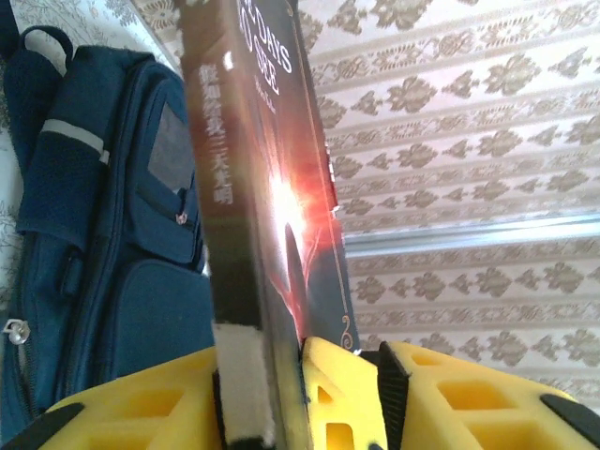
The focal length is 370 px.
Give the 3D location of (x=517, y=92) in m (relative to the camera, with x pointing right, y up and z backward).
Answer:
(0.311, 0.193, -0.524)

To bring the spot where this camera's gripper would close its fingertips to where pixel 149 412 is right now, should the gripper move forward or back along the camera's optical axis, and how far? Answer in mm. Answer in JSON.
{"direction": "back", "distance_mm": 27}

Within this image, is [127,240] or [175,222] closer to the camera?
[127,240]

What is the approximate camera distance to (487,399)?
0.212 feet

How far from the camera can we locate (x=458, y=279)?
81.5cm

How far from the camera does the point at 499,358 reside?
709 mm

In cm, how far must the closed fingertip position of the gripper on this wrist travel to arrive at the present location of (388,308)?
78.0

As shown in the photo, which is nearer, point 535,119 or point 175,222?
point 175,222

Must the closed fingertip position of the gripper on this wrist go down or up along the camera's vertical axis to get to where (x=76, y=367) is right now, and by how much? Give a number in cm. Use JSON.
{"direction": "down", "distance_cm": 5.9}

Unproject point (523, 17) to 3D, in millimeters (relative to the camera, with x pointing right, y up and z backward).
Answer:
(264, 249, -433)

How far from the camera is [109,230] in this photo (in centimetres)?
27.5

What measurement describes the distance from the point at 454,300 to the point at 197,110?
0.828 meters

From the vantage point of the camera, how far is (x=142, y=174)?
0.315 m

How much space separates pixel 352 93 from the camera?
1.775ft

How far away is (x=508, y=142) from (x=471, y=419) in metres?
0.660

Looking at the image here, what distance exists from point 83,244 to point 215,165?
24.4 centimetres

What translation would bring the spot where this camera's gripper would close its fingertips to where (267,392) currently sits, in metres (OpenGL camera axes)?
(-0.008, 0.005, 0.029)

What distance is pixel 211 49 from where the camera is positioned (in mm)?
67

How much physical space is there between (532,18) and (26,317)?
58.0 centimetres

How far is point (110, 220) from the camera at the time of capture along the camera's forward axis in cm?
27.6

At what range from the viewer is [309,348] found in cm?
9.1

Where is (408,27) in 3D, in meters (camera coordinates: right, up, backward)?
(0.131, 0.246, -0.451)

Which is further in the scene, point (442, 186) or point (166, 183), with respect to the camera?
point (442, 186)

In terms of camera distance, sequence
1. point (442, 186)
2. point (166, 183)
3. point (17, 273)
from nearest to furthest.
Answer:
point (17, 273) → point (166, 183) → point (442, 186)

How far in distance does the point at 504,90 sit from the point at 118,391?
60.5 cm

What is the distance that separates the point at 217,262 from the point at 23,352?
0.232m

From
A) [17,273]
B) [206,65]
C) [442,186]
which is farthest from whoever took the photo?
[442,186]
